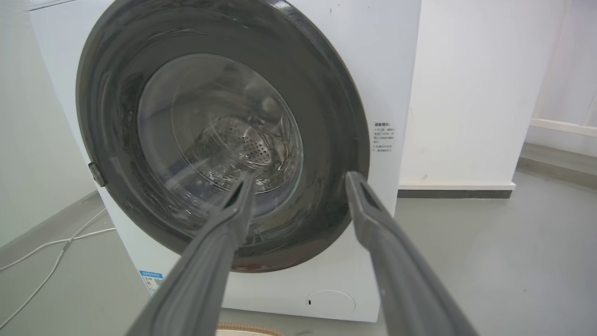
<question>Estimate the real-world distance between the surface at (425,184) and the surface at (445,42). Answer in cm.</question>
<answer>55.6 centimetres</answer>
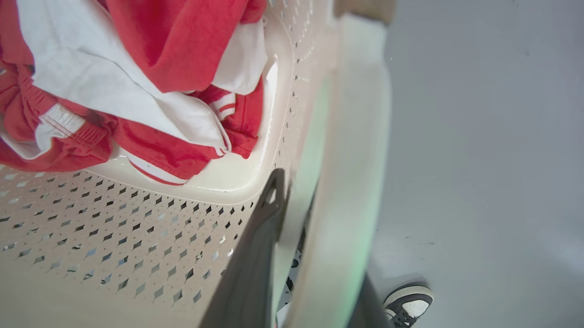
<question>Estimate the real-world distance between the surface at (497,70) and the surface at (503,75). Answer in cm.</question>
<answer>1.3 centimetres</answer>
